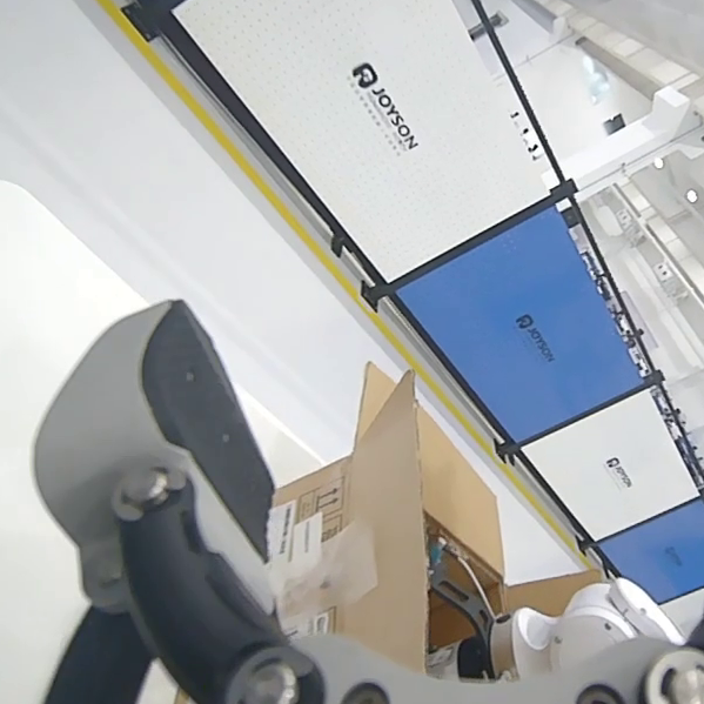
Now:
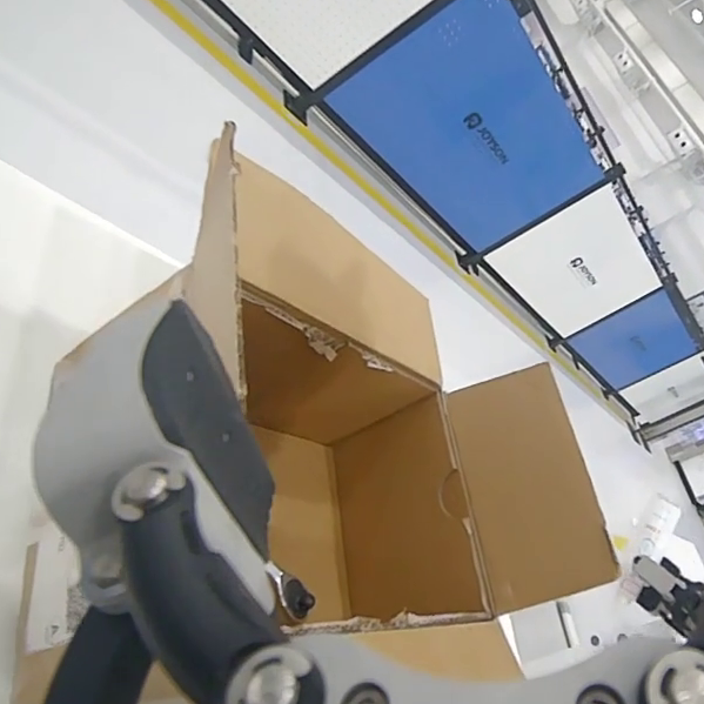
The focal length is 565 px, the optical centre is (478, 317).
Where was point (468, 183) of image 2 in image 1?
[515, 375]
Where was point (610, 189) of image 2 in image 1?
[648, 393]
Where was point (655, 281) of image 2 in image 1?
[692, 489]
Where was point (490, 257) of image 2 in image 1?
[527, 449]
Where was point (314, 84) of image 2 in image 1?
[389, 278]
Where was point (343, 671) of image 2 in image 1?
on the gripper
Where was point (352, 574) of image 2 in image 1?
out of view
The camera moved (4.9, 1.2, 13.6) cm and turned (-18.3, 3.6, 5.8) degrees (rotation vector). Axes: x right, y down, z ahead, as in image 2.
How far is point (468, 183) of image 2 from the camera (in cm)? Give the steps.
In image 1: (515, 375)
Lens distortion: small
With the camera's turn undone = (515, 375) rotated by (18.3, -3.6, -5.8) degrees = (476, 190)
Shift in x = 476 - 468 = 8 px, too small to triangulate
Depth: about 328.2 cm
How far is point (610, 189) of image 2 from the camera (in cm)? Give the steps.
In image 1: (648, 393)
Lens distortion: small
With the camera's turn undone = (648, 393) rotated by (18.3, -3.6, -5.8) degrees = (609, 195)
Shift in y = 195 - 189 = 6 px, too small to triangulate
Depth: about 360.6 cm
